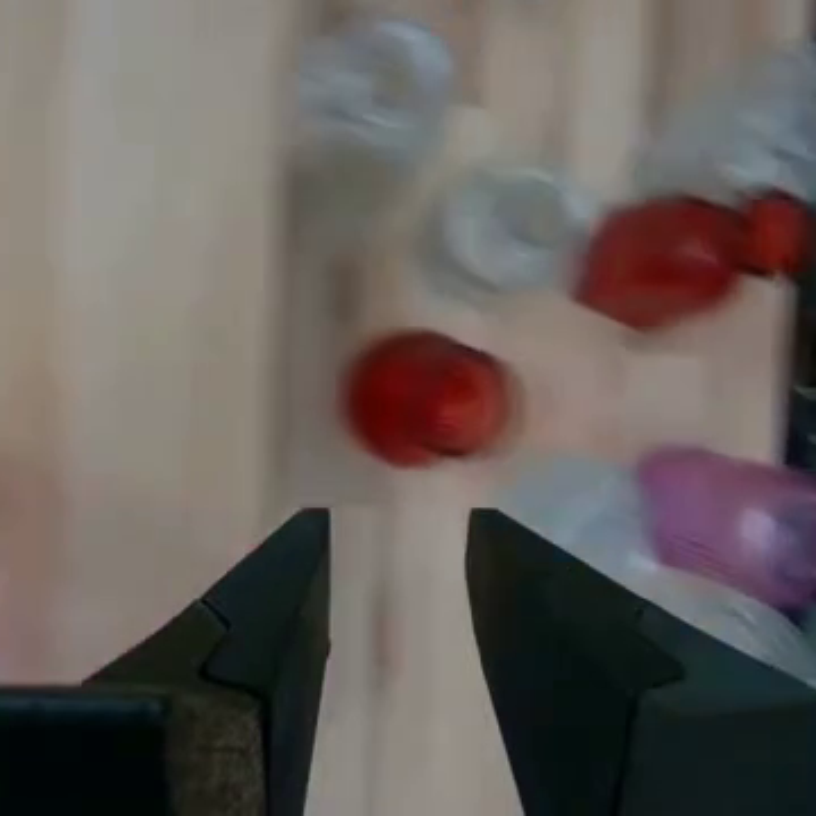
From the camera's view, which way, left or right, would the gripper need to slide to meet the pink vase at pixel (751, 524)? Right
Would a small rightward step of the gripper, as seen by the wrist camera, shrink its side-to-side gap to the pink vase at pixel (751, 524)? Yes
In the camera image, which side of the round red vase at pixel (665, 252), left or right, is the one nearer the gripper? Left
